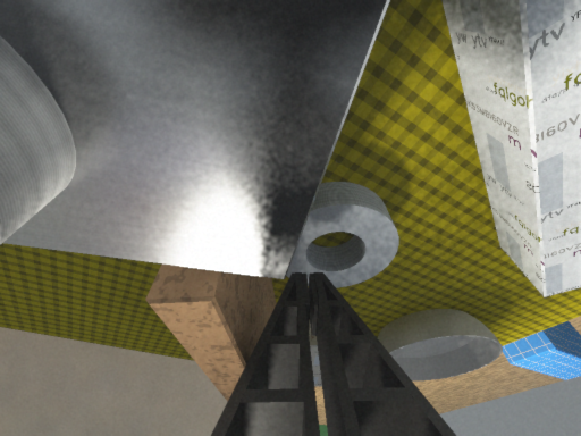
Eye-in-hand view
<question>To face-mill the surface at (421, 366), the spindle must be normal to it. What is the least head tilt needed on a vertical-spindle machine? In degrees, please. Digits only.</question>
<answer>74</answer>
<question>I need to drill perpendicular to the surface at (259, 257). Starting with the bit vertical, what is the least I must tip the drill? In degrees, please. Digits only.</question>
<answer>0</answer>
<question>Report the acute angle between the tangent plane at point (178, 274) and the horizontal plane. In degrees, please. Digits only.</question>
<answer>90</answer>
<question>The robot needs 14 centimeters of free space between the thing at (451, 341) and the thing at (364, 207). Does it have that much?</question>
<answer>No.</answer>
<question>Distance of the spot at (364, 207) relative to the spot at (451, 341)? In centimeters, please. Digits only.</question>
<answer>21</answer>
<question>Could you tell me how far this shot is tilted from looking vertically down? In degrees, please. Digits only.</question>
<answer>41</answer>
